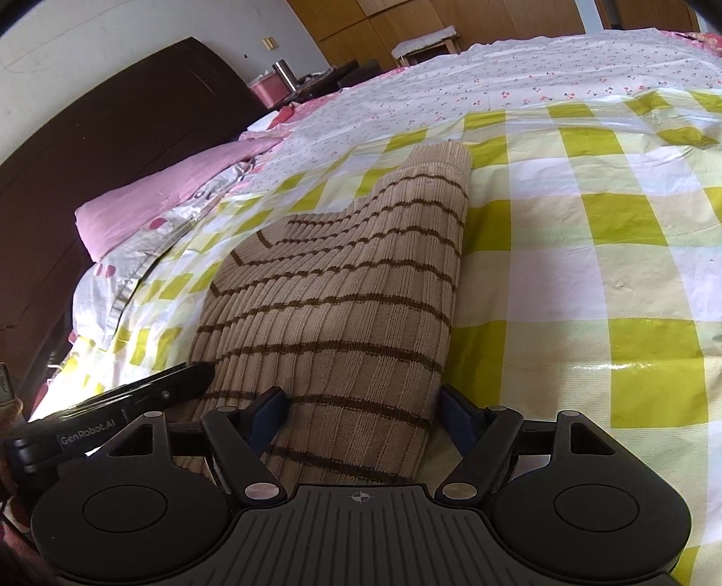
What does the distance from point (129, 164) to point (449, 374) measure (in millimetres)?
1200

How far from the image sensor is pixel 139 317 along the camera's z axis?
0.483m

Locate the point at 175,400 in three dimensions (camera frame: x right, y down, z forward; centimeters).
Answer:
(-11.4, 5.5, 18.0)

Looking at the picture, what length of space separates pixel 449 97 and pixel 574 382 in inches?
21.15

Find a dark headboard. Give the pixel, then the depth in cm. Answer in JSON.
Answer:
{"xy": [90, 158], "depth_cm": 74.4}

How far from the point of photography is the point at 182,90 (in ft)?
3.241

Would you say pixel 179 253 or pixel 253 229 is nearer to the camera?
pixel 253 229

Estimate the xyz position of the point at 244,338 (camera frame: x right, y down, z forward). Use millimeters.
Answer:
(-65, 15, 178)

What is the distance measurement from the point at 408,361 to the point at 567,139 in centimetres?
27.6

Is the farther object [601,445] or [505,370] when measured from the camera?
[505,370]

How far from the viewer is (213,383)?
0.185m

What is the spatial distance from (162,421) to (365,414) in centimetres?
7.5

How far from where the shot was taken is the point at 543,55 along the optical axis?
483mm

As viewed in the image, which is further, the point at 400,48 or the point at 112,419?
the point at 400,48

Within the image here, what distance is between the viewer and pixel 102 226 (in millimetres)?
698

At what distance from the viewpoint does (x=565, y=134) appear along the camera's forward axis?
9.75 inches

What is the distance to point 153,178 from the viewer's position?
0.843m

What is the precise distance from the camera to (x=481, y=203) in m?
0.236
